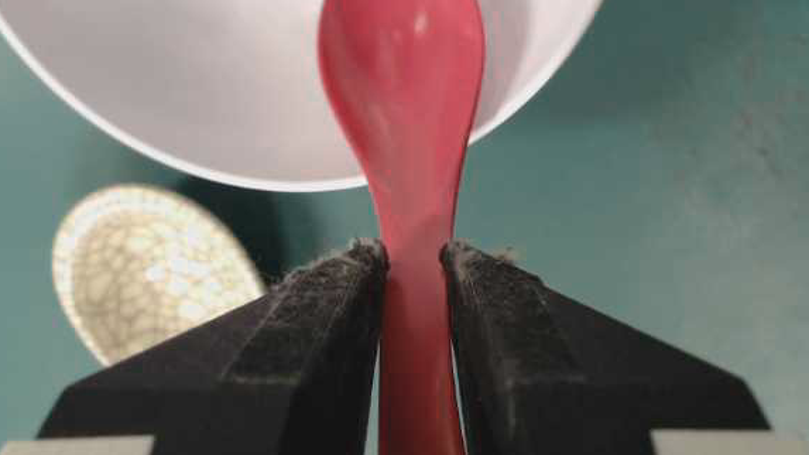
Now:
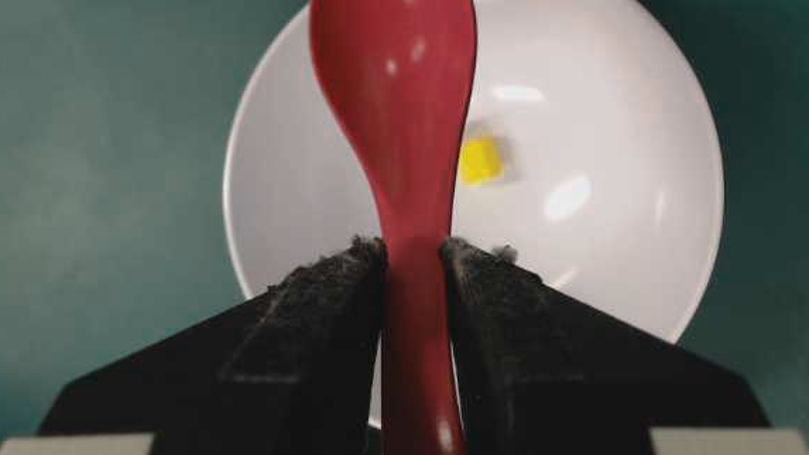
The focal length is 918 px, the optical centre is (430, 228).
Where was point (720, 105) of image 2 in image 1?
out of view
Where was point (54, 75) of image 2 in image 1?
out of view
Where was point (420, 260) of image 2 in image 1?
moved
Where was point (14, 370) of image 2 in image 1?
out of view
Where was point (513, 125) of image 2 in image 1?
out of view
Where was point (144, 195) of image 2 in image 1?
out of view
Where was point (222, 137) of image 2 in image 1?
out of view
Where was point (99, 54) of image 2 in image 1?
out of view
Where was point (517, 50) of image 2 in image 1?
out of view
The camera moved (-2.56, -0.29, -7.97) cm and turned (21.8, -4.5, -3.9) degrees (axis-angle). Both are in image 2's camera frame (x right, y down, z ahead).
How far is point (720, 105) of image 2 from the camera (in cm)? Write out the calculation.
In image 1: out of view, so can't triangulate
Estimated depth ~ 32.6 cm
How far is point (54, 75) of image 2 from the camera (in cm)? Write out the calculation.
In image 1: out of view, so can't triangulate
Estimated depth ~ 38.5 cm
